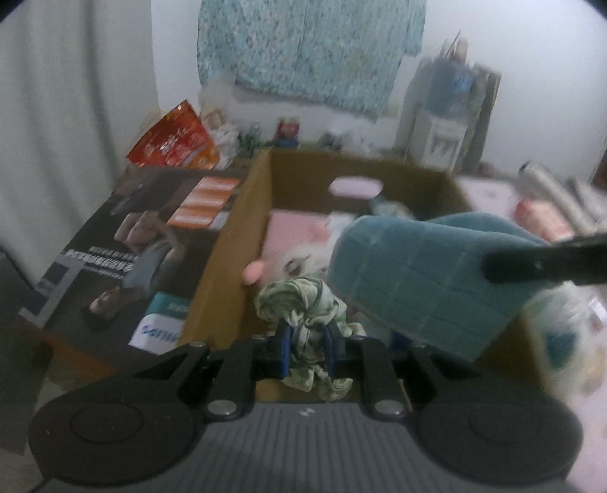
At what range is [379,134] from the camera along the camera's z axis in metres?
1.739

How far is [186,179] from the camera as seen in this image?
2.095 ft

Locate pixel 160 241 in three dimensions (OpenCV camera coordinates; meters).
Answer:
(-0.271, -0.028, 0.482)

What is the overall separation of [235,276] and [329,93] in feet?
5.402

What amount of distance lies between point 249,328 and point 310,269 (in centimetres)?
9.5

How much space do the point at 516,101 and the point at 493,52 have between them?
0.396 meters

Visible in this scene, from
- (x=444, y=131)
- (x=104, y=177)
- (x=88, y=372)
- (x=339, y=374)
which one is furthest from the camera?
(x=444, y=131)

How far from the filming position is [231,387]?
2.70 inches

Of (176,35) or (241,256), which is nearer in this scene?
(241,256)

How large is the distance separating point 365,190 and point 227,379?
1.318ft

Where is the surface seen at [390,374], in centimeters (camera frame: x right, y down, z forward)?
(2.4, 3.4, 7.6)

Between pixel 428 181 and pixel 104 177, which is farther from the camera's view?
pixel 104 177

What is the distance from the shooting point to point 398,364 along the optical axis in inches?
3.49

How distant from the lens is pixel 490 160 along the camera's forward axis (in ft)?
5.566

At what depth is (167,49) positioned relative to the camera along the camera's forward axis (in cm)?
102.7

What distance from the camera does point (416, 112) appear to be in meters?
1.580

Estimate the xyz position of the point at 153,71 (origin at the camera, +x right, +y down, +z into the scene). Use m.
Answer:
(-0.713, -0.863, 0.979)

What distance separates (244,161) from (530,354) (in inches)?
65.77

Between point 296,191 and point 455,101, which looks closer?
point 296,191

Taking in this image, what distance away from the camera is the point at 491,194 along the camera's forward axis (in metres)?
0.594

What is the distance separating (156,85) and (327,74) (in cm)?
98.5

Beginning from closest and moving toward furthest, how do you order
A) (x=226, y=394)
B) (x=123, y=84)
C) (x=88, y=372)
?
(x=226, y=394) < (x=88, y=372) < (x=123, y=84)

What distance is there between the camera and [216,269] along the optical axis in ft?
0.735
